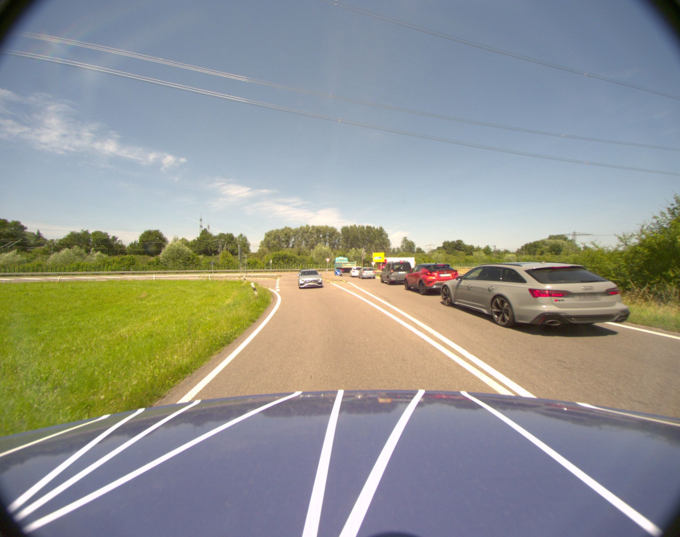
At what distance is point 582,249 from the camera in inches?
580

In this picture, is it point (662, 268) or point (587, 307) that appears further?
point (662, 268)

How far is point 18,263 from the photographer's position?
49.6 m

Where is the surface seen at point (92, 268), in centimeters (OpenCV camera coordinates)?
(-5280, -58, 5065)

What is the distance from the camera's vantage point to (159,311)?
12377mm

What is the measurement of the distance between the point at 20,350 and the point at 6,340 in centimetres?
199

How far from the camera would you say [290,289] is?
753 inches

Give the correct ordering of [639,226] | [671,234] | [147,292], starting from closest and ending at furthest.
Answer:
[671,234] < [639,226] < [147,292]

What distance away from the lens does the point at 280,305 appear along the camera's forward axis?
1108cm

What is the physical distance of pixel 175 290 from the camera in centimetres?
2258

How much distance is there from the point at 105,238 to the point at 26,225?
21.8 metres

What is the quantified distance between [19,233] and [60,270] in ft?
142

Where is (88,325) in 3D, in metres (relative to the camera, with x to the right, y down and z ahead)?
(-10.03, 2.16, 9.46)

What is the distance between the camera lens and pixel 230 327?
660 centimetres

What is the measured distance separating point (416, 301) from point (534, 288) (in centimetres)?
581

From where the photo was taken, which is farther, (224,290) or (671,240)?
(224,290)

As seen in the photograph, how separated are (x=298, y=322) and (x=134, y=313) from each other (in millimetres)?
10000

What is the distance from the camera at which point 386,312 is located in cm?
847

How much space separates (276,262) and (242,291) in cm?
4221

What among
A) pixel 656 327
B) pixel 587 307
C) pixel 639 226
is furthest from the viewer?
pixel 639 226

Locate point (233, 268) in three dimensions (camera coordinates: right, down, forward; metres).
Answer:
(-26.33, -0.56, 58.18)

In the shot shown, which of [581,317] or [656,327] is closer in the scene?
[581,317]

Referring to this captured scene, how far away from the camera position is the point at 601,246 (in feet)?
46.7
